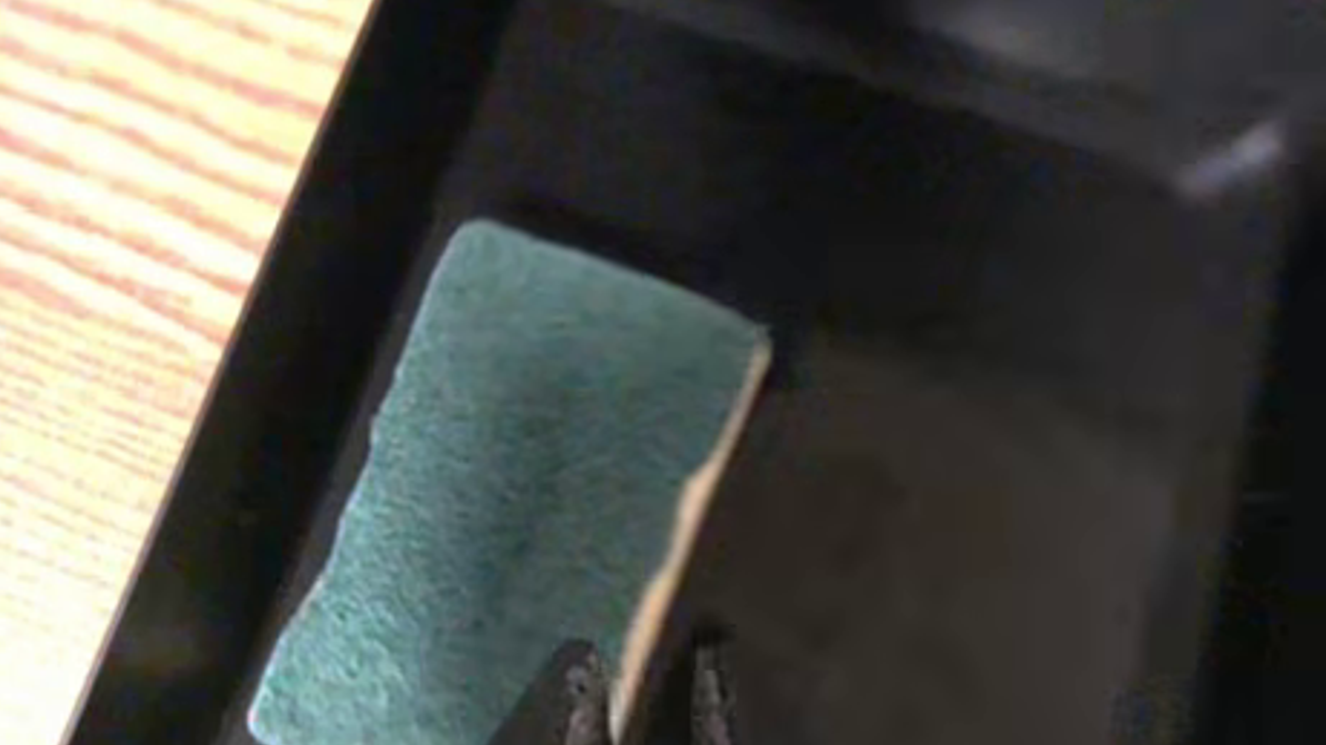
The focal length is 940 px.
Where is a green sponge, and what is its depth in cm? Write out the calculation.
Position in the image: (576, 372)
Edges: (364, 471), (641, 590)
Size in the image = √((641 - 364)² + (590 - 471)²) = 301 px
Physical size ≈ 5.4 cm
Depth = focal length · physical size / size in the image = 940 · 5.4 / 301 = 16.9 cm
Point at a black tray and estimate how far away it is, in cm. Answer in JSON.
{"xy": [1057, 159], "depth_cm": 19.7}
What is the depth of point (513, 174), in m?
0.19
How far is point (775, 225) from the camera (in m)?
0.19
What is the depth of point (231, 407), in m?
0.14
